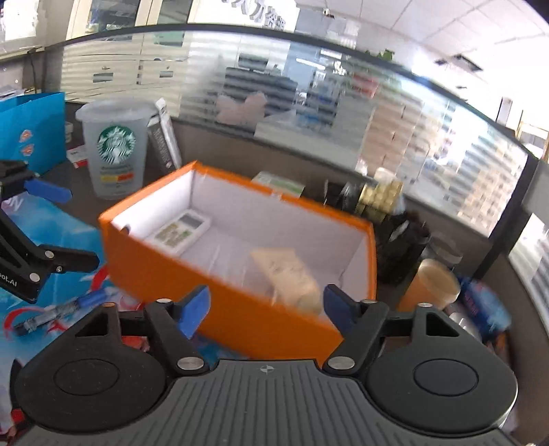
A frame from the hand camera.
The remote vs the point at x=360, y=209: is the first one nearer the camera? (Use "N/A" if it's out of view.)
yes

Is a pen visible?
yes

